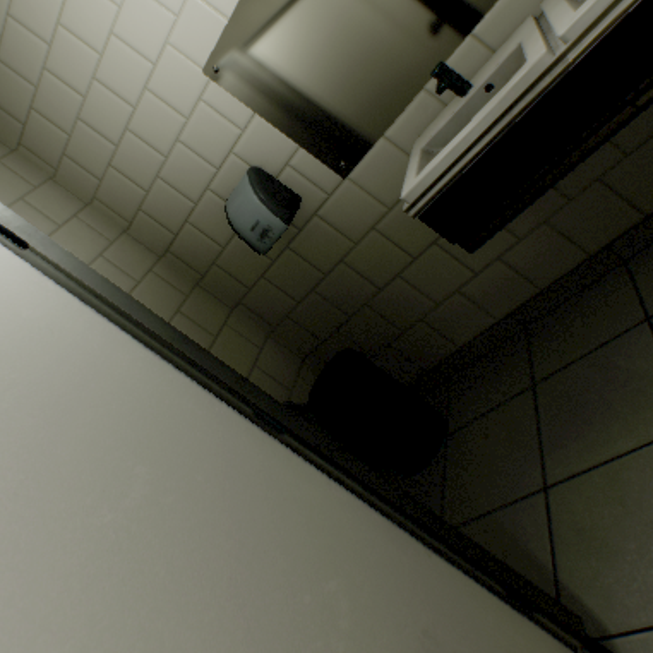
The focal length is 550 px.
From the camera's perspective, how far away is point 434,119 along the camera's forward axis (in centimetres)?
223

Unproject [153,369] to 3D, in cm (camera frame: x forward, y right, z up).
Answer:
(112, -36, -9)

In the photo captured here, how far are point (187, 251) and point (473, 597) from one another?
2156 millimetres

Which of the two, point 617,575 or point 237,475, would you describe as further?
point 617,575

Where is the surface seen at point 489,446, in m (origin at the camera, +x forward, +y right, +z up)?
(2.46, 0.64, -0.47)

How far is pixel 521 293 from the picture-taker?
2.66 meters

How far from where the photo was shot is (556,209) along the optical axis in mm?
2376

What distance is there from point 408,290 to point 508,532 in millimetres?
1128

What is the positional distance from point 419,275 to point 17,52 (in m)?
2.24

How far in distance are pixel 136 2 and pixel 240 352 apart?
1765mm

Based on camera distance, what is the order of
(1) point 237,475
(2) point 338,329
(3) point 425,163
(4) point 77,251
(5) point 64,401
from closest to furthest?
(5) point 64,401
(1) point 237,475
(3) point 425,163
(4) point 77,251
(2) point 338,329

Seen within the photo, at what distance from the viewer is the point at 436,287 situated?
2733mm

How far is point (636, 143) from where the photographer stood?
7.07ft

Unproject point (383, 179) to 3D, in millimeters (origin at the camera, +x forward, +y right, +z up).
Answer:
(2431, 240, 664)

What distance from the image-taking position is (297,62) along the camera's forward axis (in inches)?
85.5

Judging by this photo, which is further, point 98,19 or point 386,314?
point 386,314

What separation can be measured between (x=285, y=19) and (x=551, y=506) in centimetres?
201

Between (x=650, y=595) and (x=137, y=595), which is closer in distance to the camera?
(x=137, y=595)

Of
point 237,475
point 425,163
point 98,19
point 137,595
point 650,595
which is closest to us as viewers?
point 137,595

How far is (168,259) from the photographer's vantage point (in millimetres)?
2981

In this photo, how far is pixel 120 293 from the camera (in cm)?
116

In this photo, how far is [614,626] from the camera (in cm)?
163

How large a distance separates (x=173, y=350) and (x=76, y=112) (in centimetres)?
198
